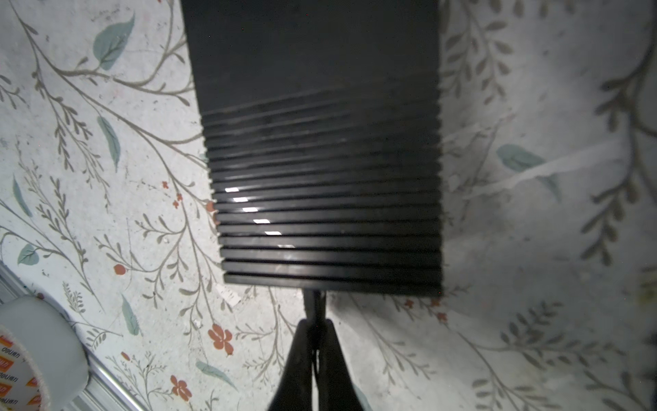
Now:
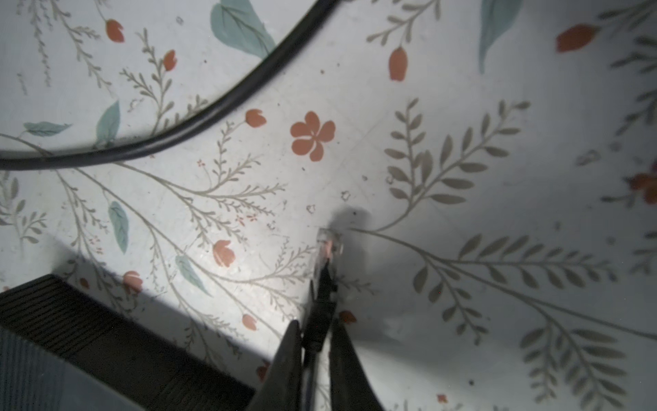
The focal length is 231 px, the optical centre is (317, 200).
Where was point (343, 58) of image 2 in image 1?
out of view
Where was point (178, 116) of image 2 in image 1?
out of view
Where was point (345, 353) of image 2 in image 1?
on the gripper
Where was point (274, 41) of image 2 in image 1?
out of view
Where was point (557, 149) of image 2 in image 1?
out of view
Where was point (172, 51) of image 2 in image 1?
out of view
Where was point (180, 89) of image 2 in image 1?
out of view
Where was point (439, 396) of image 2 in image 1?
out of view
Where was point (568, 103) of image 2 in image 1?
out of view
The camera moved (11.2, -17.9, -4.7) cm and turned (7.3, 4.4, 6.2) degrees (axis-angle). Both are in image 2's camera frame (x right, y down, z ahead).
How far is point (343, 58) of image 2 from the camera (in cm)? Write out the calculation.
Same point in image 1: out of view, so can't triangulate
Depth ≈ 8.1 cm
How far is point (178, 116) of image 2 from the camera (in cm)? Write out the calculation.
Same point in image 1: out of view, so can't triangulate
Depth ≈ 9.6 cm
